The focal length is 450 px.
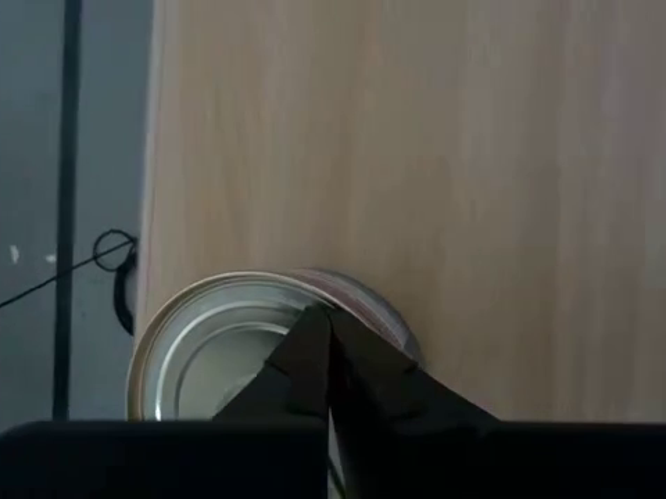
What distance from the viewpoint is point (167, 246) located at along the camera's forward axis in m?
0.15

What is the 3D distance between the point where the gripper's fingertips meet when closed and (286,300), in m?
0.01

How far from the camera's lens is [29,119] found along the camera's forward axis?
1.10 meters

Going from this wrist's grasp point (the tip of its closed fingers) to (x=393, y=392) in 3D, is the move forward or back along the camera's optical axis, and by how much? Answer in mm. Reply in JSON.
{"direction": "back", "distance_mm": 43}

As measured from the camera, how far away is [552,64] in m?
0.12

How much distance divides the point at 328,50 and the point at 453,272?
7.4 centimetres

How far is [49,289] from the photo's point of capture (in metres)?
1.06

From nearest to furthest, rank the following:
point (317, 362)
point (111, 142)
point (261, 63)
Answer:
point (317, 362) < point (261, 63) < point (111, 142)

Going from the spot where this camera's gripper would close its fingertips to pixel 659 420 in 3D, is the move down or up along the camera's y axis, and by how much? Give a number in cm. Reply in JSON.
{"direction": "down", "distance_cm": 2.3}

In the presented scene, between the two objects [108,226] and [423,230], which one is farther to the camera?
[108,226]

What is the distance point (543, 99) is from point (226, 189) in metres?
0.10

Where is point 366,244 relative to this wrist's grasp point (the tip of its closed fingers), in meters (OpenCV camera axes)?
(0.010, -0.021, 0.026)

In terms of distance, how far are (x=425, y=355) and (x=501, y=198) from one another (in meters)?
0.05

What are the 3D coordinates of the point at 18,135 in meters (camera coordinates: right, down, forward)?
(-0.829, -0.303, 1.110)

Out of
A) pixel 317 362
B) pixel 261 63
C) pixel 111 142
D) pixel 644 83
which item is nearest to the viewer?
pixel 317 362

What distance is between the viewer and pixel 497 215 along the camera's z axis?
0.12m

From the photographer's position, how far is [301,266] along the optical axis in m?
0.14

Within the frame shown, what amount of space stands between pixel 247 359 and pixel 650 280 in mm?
103

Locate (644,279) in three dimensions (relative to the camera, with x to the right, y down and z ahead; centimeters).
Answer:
(7.6, 0.7, 11.7)

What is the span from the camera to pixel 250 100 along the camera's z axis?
142 millimetres

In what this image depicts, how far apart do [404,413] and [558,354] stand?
0.261 ft

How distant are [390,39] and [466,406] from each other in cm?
10.4

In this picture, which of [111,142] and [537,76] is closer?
[537,76]

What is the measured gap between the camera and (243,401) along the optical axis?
62mm

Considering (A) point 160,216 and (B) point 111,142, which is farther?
(B) point 111,142

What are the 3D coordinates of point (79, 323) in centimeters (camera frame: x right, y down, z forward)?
(-63.1, 18.5, 106.2)

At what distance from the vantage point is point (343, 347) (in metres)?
0.08
